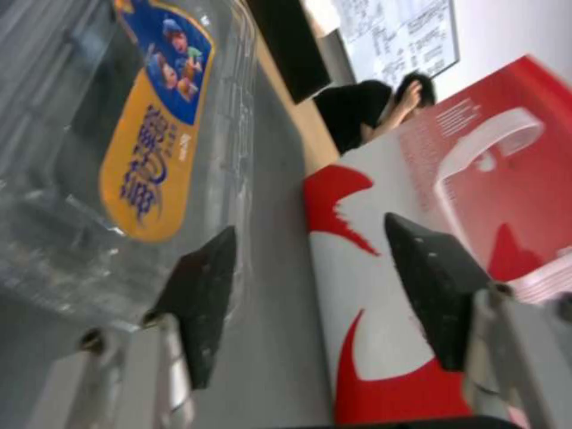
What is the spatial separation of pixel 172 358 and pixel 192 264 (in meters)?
0.031

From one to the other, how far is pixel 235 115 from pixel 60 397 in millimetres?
256

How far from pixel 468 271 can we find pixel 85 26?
0.677ft

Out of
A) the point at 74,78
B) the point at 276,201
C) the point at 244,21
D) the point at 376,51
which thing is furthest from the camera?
the point at 376,51

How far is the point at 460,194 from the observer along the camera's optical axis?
0.266 metres

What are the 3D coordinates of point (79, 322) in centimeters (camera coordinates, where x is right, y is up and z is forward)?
(-8.4, -3.1, 11.7)

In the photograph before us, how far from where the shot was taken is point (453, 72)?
257.8cm

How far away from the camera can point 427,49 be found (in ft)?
8.249

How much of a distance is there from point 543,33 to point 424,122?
117.22 inches

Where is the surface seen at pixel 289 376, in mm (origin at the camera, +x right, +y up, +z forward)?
(3, -99, 244)

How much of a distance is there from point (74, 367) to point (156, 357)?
0.82 inches

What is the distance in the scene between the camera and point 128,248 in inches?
5.73

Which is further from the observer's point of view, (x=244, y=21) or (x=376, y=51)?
(x=376, y=51)

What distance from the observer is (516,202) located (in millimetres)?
246

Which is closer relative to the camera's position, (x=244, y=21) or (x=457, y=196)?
(x=457, y=196)

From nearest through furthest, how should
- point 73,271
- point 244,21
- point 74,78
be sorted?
point 73,271
point 74,78
point 244,21

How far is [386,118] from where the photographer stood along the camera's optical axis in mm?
1601

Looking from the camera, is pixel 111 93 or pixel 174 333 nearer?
pixel 174 333

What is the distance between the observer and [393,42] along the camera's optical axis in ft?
8.271

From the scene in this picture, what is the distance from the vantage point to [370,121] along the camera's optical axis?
5.322 feet

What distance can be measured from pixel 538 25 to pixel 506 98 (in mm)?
2924

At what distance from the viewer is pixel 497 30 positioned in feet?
7.775

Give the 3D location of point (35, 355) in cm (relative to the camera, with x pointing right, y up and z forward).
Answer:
(-8.8, -3.6, 10.2)
